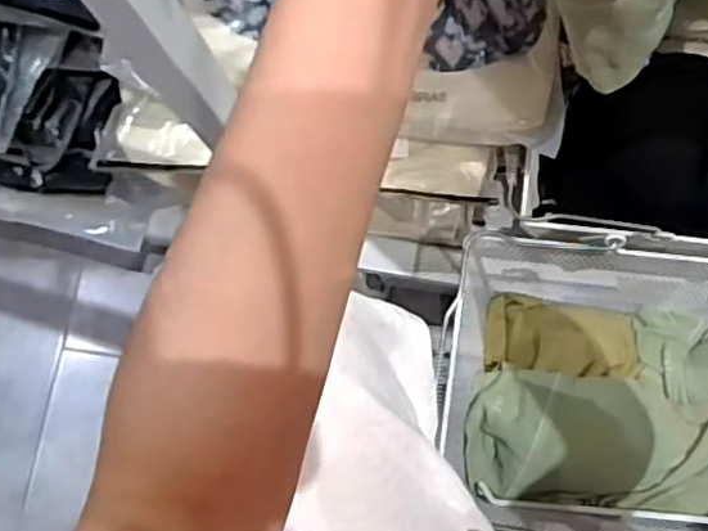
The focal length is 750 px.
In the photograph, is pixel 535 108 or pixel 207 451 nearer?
pixel 207 451

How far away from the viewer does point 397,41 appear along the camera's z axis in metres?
0.235

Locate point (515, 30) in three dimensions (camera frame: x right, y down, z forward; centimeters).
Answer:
(13.4, -18.5, 61.7)

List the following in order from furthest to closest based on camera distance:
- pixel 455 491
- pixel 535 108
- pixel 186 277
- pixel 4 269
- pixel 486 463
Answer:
pixel 4 269 > pixel 486 463 > pixel 535 108 > pixel 455 491 > pixel 186 277

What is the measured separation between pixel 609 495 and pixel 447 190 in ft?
0.976

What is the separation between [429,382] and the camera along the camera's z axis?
19.06 inches

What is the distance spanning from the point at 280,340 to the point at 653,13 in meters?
0.281

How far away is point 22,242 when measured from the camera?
3.051 feet

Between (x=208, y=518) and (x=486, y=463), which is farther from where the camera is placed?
(x=486, y=463)

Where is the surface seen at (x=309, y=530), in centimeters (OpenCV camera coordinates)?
(-2.1, 13.4, 37.4)

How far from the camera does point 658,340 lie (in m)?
0.635

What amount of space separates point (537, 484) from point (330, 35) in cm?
48.3

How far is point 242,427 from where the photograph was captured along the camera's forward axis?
269 millimetres

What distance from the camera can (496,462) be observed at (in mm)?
634

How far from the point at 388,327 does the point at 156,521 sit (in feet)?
0.679

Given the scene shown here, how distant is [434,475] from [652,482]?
0.278m

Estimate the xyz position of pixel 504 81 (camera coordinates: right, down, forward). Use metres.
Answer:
(0.120, -0.139, 0.592)

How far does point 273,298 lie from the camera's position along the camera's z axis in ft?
0.854

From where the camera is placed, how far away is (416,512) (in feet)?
1.340

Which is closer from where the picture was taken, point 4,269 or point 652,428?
point 652,428

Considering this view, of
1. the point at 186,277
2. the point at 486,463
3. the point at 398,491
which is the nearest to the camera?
the point at 186,277

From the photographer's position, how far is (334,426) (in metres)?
0.385
